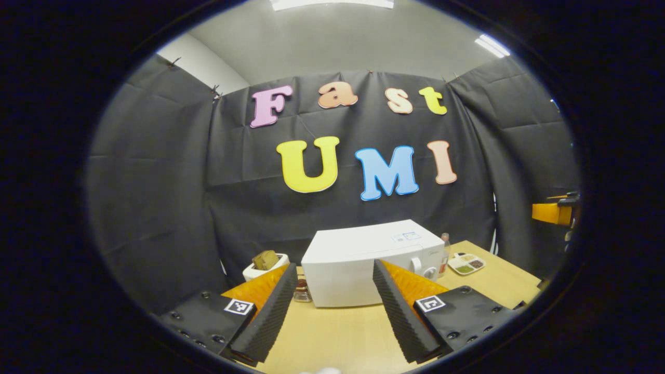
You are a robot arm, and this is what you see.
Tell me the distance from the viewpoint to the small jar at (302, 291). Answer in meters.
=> 0.513 m
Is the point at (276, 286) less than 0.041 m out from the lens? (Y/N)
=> N
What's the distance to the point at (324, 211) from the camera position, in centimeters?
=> 92.6 cm
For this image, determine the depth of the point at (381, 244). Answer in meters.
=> 0.495 m
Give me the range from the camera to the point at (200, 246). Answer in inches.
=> 26.0 in
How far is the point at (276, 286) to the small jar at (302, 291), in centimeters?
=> 55.8 cm
